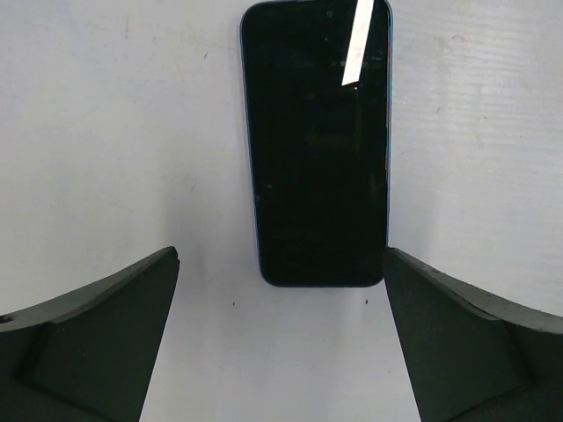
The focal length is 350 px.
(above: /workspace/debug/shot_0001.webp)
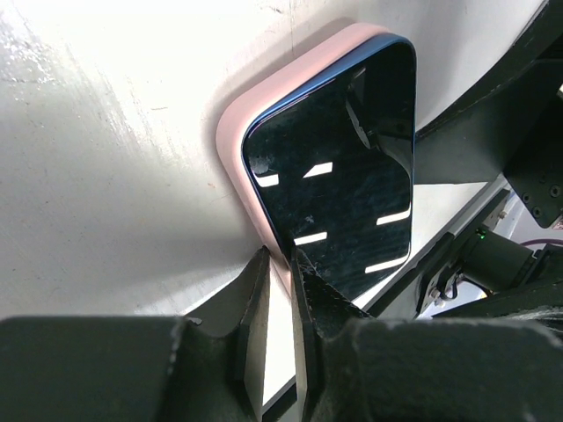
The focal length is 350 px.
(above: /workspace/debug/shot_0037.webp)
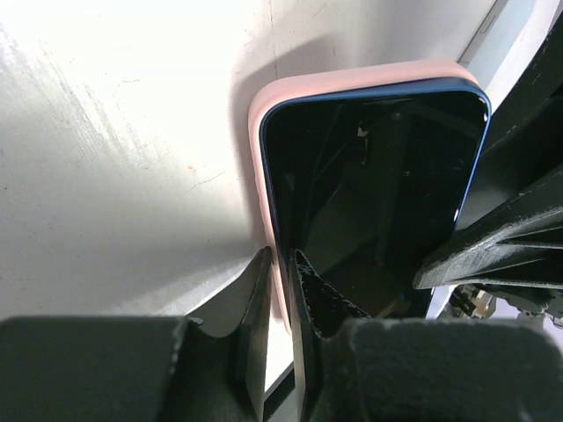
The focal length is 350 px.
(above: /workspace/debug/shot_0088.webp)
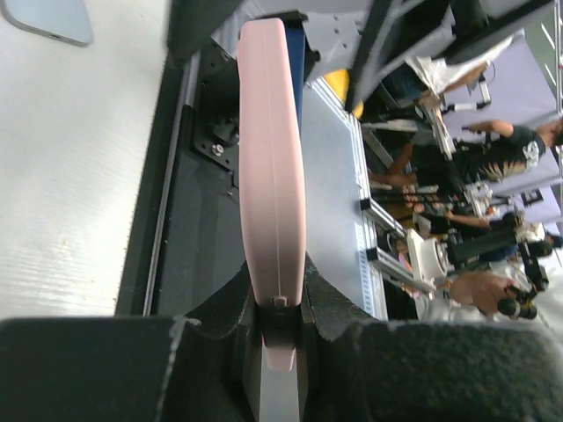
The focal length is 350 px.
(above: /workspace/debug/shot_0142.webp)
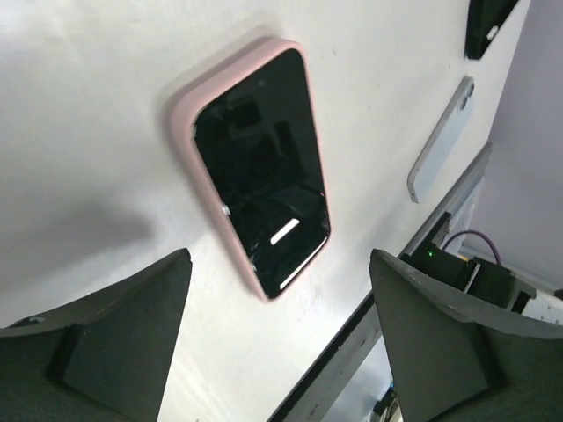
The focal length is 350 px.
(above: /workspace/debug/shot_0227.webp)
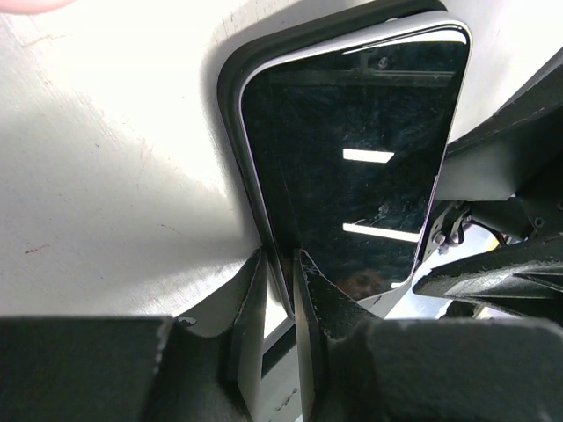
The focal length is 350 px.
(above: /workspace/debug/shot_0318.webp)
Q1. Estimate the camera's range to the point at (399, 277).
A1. 201 mm

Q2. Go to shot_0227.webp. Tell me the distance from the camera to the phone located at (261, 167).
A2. 172 mm

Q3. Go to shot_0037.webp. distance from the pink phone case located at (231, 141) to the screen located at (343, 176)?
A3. 48 mm

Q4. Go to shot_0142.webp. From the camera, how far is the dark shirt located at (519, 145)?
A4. 2445 mm

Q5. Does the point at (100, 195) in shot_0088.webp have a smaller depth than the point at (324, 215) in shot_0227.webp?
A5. yes

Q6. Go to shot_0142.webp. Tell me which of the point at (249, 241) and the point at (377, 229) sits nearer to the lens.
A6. the point at (249, 241)

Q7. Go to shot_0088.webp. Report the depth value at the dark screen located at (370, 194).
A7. 131 mm

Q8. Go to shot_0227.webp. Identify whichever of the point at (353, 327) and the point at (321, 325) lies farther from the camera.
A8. the point at (353, 327)

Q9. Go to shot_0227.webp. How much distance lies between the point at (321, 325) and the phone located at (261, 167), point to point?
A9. 234 mm

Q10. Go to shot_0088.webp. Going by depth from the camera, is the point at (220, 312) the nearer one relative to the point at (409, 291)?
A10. yes

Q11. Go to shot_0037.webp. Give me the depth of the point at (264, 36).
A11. 100 mm

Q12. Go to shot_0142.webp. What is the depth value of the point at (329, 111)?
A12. 819 mm

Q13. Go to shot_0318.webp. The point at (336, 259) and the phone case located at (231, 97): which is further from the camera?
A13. the point at (336, 259)

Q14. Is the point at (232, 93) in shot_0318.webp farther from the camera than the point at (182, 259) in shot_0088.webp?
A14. no

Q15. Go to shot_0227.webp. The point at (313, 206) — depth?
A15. 224 mm

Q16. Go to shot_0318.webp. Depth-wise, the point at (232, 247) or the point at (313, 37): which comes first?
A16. the point at (313, 37)

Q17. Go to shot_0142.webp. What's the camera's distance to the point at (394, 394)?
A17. 29 mm

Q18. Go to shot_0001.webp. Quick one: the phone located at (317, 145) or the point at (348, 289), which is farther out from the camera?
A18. the point at (348, 289)

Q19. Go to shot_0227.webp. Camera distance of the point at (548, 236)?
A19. 716 mm

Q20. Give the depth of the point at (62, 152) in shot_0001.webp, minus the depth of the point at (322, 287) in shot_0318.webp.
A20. 97 mm

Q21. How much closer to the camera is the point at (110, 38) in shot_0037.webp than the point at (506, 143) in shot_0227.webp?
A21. 583 mm

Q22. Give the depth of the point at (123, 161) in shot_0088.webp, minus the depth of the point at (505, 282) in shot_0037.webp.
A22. -279 mm

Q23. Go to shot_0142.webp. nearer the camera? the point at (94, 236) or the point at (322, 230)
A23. the point at (94, 236)

